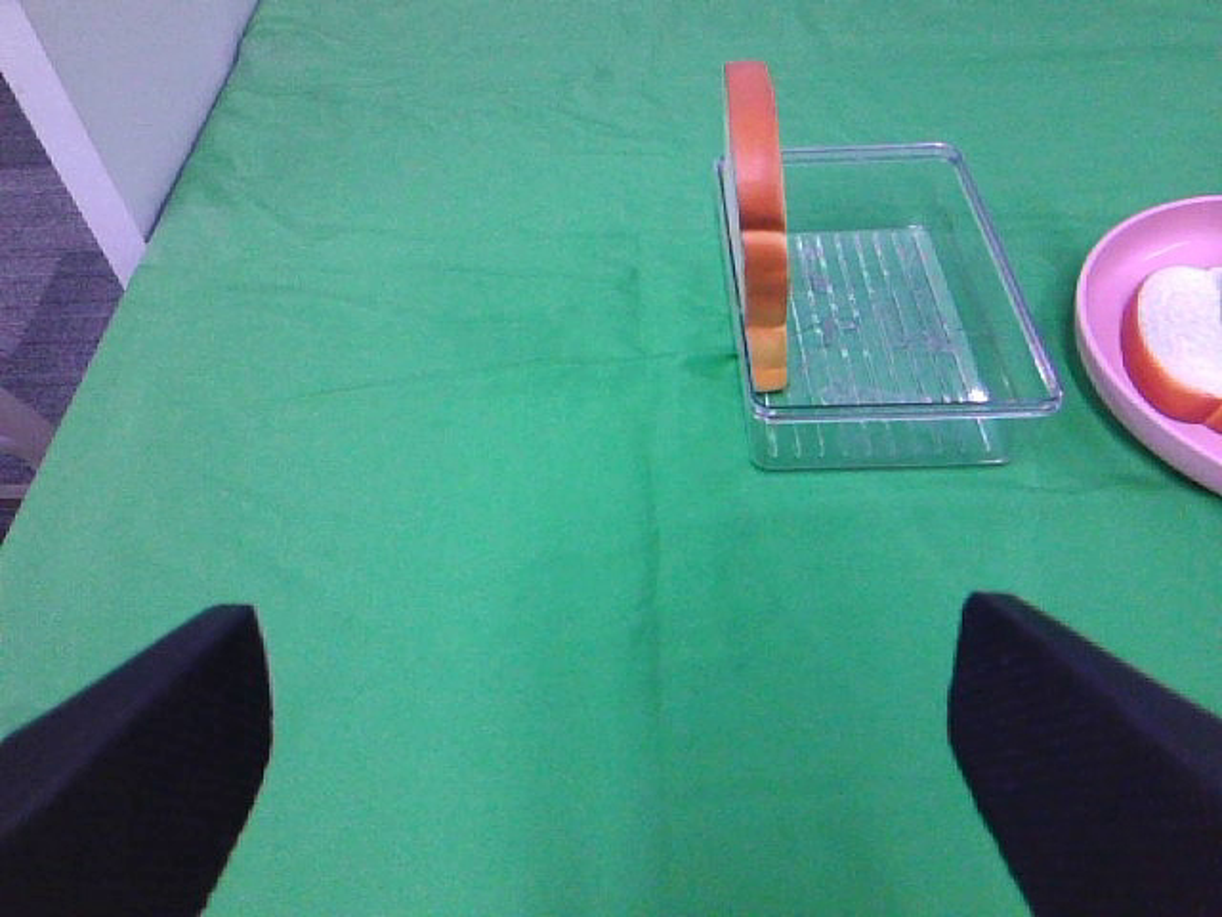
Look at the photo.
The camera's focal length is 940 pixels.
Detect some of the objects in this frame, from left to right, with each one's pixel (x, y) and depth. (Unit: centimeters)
- orange sponge strip: [753, 127]; 39.9 cm
- red and white object: [1171, 331]; 46.3 cm
- pink plate: [1188, 232]; 51.2 cm

